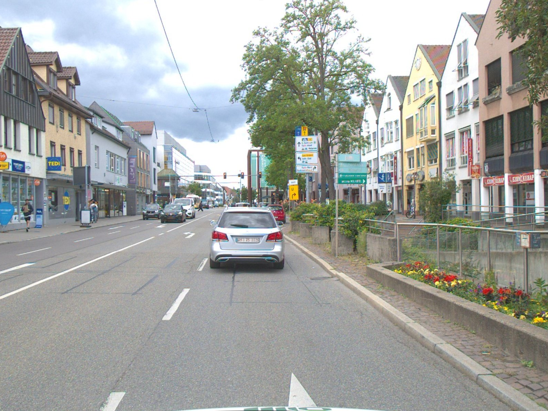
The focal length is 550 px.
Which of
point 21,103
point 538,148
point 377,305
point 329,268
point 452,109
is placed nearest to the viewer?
point 377,305

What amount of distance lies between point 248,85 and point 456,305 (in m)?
37.0

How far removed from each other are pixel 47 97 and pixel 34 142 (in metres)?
3.84

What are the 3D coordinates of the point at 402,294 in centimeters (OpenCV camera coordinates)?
(208, 137, 901)

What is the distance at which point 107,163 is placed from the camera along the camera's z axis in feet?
184

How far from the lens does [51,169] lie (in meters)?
38.0

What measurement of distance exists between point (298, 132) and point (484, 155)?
12.1m

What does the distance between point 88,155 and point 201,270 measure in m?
39.6

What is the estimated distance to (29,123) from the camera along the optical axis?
3476cm

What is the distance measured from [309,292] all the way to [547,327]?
498cm

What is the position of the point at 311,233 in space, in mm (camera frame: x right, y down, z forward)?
(1633, 1177, 24456)

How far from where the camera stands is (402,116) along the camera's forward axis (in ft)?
202

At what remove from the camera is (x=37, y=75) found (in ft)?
129

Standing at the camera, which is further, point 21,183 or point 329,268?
point 21,183

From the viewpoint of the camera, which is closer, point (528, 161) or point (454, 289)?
point (454, 289)

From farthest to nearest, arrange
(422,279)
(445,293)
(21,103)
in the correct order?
(21,103), (422,279), (445,293)

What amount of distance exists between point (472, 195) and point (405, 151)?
59.1 feet

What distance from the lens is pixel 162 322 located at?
23.7ft

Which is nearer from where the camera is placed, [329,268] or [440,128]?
[329,268]

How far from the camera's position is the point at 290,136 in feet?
128

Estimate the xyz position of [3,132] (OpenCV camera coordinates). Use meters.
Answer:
(-15.26, -3.92, 30.82)

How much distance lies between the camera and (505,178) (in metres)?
33.3

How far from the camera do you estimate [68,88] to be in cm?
4415
